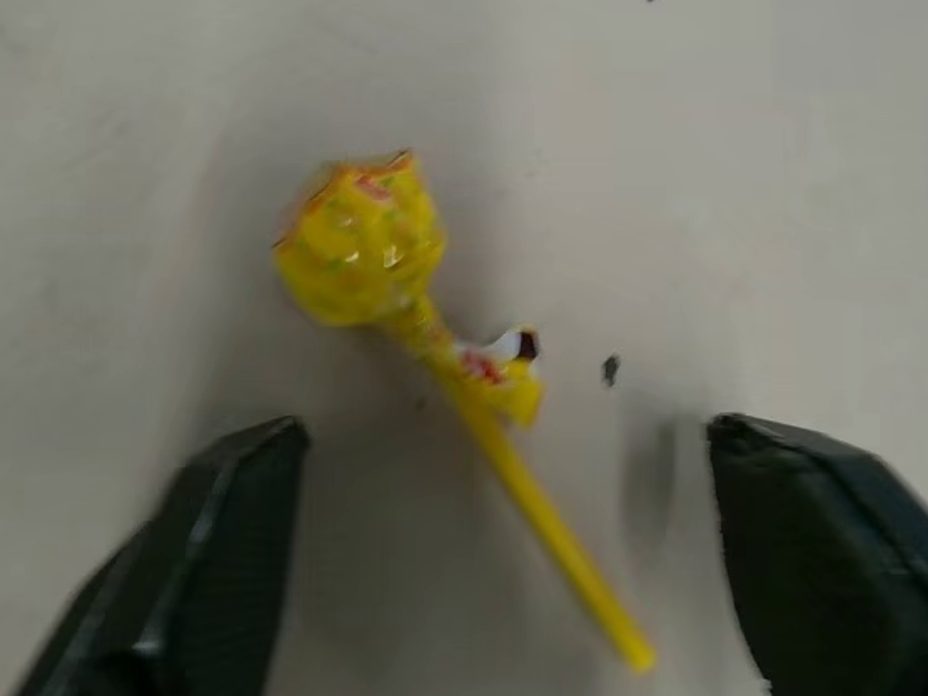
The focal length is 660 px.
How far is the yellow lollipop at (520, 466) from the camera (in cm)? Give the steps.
True size ≈ 8.5 cm
Opposite edges: (320, 179), (653, 658)
Apparent size = sqrt((653 - 320)^2 + (658 - 179)^2) = 583 px
Distance = focal length * true size / apparent size = 660 * 8.5 / 583 = 9.6 cm
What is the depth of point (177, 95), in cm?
10.4
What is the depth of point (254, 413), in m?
0.097
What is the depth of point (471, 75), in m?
0.115
